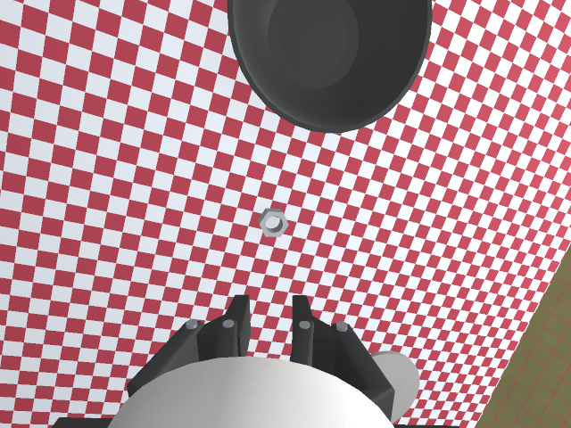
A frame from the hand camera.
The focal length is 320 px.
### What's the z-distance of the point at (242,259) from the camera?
About 248 mm.

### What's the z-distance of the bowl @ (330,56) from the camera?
About 218 mm.

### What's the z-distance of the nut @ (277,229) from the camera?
About 242 mm.

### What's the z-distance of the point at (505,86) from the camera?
About 259 mm.

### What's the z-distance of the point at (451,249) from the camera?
About 292 mm.

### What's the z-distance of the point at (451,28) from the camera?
About 236 mm.

